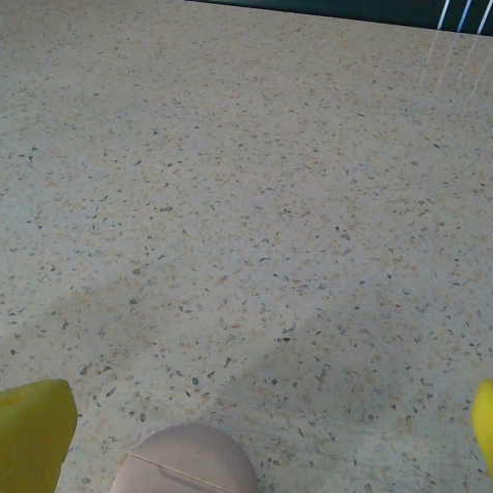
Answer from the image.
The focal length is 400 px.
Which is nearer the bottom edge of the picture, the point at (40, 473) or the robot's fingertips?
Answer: the point at (40, 473)
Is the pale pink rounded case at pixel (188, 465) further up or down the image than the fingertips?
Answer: down
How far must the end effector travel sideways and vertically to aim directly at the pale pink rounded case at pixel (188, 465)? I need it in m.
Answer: 0.027 left; 0.048 down
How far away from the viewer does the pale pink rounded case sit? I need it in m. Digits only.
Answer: 0.130
